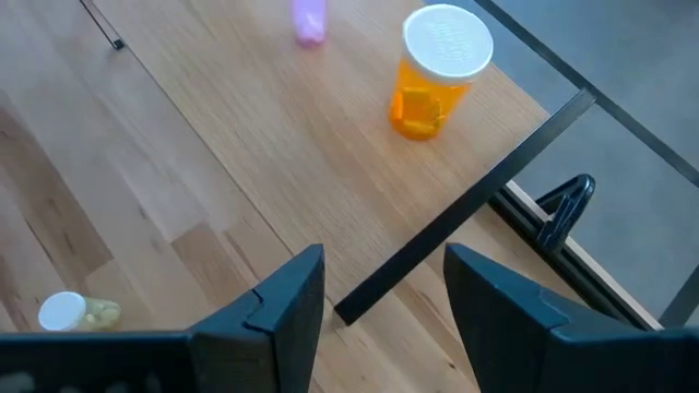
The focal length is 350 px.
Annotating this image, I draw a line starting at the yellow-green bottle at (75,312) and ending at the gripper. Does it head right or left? right
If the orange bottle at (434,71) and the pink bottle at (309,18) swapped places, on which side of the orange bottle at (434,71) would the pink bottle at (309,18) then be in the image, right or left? right
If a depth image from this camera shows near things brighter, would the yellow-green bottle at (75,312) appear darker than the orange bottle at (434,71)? yes
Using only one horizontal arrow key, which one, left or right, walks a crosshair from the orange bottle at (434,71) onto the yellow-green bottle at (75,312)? left
